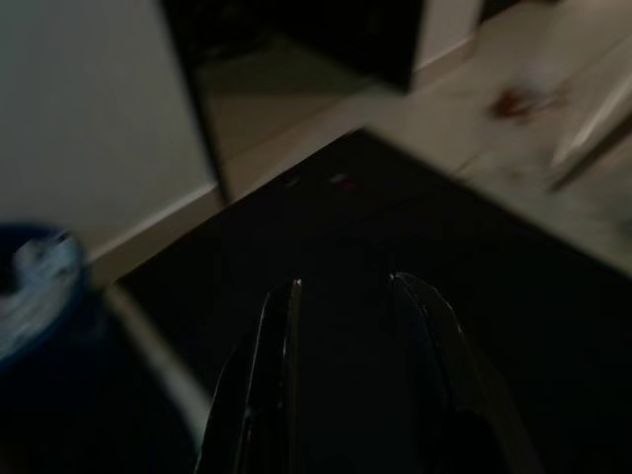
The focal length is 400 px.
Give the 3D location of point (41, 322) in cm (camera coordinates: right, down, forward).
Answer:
(-41.8, 13.7, 60.6)

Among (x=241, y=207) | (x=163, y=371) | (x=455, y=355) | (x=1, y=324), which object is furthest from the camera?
(x=241, y=207)

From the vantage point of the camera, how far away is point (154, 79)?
0.79 metres

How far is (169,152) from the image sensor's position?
34.42 inches

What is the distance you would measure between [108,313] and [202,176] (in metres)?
0.37

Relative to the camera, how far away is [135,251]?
3.096ft

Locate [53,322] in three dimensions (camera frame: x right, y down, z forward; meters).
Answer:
(-0.394, 0.135, 0.598)

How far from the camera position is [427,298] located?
0.291 ft

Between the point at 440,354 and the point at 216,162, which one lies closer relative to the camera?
the point at 440,354

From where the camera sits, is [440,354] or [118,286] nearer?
[440,354]

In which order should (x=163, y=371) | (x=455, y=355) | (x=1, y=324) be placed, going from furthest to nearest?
(x=163, y=371) > (x=1, y=324) > (x=455, y=355)

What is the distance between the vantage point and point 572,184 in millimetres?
1060

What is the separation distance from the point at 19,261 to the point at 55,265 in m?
0.08

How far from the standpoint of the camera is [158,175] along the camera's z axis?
34.88 inches

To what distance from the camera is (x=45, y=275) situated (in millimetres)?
645

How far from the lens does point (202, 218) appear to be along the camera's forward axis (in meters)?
1.02

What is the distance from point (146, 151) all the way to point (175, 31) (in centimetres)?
24.5

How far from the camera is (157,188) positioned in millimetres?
902

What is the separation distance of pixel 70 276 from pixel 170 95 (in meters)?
0.41

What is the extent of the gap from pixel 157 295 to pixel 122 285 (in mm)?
92

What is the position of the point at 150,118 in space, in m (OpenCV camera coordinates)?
(-0.339, -0.231, 0.816)

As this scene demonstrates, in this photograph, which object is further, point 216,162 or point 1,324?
point 216,162

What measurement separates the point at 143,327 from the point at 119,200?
0.28 meters
